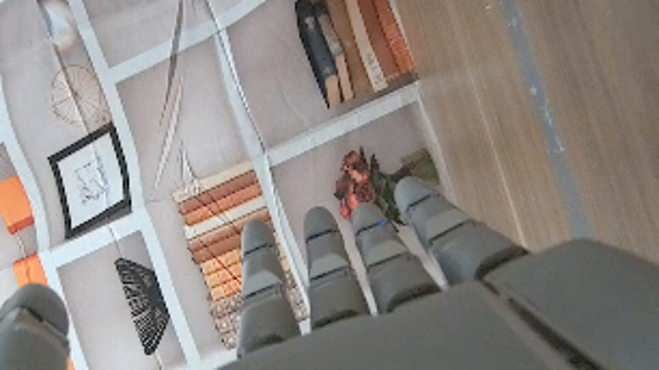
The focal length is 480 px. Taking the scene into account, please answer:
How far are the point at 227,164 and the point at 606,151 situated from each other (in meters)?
0.40

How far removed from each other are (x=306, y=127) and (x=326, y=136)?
2.4 centimetres

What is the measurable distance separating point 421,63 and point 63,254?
474 millimetres

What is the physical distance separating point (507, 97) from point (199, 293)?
0.39 meters

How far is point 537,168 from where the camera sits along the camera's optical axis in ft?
1.07

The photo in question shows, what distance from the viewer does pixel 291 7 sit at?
562mm

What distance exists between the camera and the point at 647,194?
224 mm

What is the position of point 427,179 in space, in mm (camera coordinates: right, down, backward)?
(105, -5, -562)

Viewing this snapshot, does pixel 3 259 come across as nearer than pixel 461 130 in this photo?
No

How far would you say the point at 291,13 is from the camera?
0.56 meters

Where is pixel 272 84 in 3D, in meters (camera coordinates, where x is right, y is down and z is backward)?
(-0.072, -0.108, -0.564)

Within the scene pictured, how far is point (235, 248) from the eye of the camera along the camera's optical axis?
560 mm

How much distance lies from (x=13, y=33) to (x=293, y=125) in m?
0.38

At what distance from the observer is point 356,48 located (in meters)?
0.57

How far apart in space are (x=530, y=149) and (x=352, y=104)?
27.1 cm

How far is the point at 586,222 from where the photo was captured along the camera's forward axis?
0.931 ft

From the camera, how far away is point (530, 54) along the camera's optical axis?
28.8 cm

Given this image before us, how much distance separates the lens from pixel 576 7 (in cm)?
23.5

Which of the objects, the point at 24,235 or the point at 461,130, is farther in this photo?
the point at 24,235

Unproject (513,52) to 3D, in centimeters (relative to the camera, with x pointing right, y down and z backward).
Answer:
(10.7, -7.3, -31.0)
